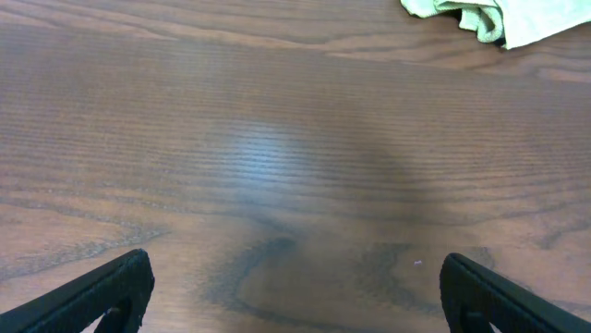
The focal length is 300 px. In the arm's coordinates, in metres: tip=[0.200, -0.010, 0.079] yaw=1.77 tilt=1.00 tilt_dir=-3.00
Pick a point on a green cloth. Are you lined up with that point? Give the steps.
Green cloth: pixel (524, 21)
Where the gripper would land if lowered straight down: (278, 310)
Error right in the picture ≈ 0.246 m
Error up in the picture ≈ 0.274 m
Picture right, in the arm's axes = (cos(yaw), sin(yaw)) = (cos(1.77), sin(1.77)) = (-0.198, 0.980)
Picture up, in the arm's axes = (-sin(yaw), cos(yaw)) = (-0.980, -0.198)
Move = error right × picture right + error up × picture up = 0.246 × (-0.198, 0.980) + 0.274 × (-0.980, -0.198) = (-0.317, 0.187) m
Goal = tip + move = (0.200, -0.010) + (-0.317, 0.187) = (-0.117, 0.177) m
Length of the move = √((-0.317)² + 0.187²) = 0.368 m
Lined up (within 0.02 m)? 0.368 ≥ 0.02, so no
